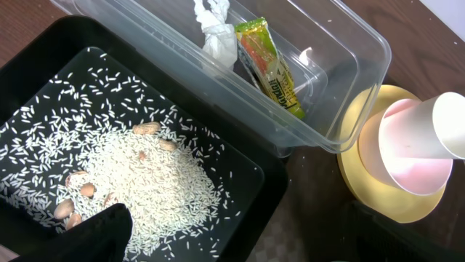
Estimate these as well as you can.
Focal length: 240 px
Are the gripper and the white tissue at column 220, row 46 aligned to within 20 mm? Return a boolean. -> false
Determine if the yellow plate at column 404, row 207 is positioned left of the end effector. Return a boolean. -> false
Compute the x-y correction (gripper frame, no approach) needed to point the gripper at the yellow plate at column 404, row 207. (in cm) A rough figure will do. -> 23 cm right, then 16 cm down
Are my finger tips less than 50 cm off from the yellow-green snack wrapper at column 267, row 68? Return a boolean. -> true
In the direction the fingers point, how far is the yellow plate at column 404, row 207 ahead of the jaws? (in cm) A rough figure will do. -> 17 cm
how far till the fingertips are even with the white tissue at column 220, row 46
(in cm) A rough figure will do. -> 20 cm
